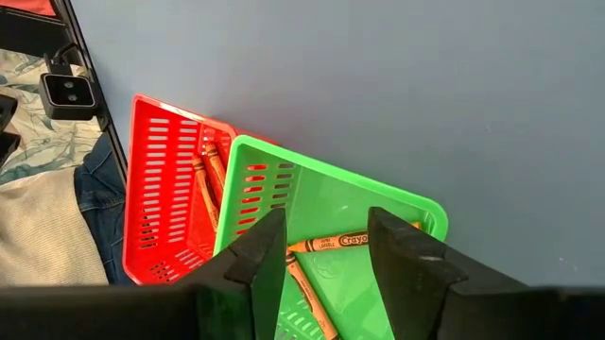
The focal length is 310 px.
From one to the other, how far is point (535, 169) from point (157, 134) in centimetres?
24.8

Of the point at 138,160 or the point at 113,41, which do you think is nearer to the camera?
the point at 138,160

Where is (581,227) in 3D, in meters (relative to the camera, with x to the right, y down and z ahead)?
(0.122, 0.025, 0.132)

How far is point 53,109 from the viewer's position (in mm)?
335

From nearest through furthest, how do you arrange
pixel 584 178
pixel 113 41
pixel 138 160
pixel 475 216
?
pixel 584 178, pixel 475 216, pixel 138 160, pixel 113 41

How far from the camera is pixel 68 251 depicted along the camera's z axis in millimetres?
566

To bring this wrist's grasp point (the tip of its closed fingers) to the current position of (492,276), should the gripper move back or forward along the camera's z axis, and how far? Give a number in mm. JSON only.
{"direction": "back", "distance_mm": 49}

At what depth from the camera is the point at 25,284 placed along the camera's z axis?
1.740ft

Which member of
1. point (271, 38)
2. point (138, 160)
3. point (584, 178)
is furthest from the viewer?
point (138, 160)

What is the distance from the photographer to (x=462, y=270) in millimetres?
62

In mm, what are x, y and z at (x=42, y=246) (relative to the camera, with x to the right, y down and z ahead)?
(-469, 141, 552)

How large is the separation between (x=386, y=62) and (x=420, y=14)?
29 mm

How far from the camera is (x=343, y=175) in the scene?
13.1 cm

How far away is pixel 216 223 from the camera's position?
26.1 cm

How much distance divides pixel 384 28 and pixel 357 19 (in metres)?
0.018

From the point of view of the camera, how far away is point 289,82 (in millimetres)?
215

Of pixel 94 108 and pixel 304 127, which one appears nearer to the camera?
pixel 304 127

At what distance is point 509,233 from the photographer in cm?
14.8

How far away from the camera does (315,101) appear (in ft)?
0.669

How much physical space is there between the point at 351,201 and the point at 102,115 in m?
0.343

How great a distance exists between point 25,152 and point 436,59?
2.146 metres

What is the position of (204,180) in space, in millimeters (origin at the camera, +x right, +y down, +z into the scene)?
(-83, 10, 265)

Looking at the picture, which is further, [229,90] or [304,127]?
[229,90]

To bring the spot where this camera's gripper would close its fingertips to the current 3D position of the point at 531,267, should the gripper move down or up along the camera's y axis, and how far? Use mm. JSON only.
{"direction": "down", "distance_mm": 28}

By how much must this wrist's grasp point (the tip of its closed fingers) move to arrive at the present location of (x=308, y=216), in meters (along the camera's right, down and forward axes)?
(-0.005, 0.014, 0.102)

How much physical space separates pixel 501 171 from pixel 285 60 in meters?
0.148

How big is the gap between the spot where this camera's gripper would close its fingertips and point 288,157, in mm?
49
